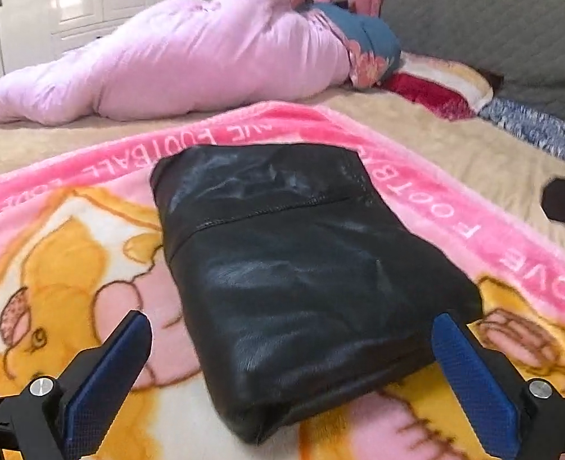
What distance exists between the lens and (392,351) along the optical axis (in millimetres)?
213

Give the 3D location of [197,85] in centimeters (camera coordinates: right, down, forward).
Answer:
(-19.4, -32.6, 72.3)

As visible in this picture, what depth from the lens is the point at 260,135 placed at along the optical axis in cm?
62.1

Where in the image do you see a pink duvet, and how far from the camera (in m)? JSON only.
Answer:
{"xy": [178, 59], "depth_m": 0.673}

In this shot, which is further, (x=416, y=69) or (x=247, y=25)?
(x=416, y=69)

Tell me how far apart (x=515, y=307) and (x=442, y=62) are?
3.513 feet

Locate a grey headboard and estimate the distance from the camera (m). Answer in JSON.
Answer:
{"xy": [543, 25], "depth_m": 0.742}

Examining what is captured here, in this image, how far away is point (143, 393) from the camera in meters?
0.241

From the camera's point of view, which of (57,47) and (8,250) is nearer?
(8,250)

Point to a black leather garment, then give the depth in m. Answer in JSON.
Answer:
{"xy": [302, 267], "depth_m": 0.249}

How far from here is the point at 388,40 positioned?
953 millimetres

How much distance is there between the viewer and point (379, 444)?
206 mm

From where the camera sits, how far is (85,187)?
477mm

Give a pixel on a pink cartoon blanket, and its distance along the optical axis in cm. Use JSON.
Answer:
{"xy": [9, 267], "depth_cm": 33.3}

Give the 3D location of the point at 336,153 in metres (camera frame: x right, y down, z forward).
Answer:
(0.058, -0.082, 0.367)

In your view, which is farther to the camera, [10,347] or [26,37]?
[26,37]

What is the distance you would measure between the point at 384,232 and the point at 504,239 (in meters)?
0.241

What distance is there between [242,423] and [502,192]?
1.819 feet

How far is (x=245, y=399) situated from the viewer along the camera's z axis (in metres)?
0.180

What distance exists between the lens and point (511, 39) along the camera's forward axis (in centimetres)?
85.9

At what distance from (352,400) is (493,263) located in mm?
249
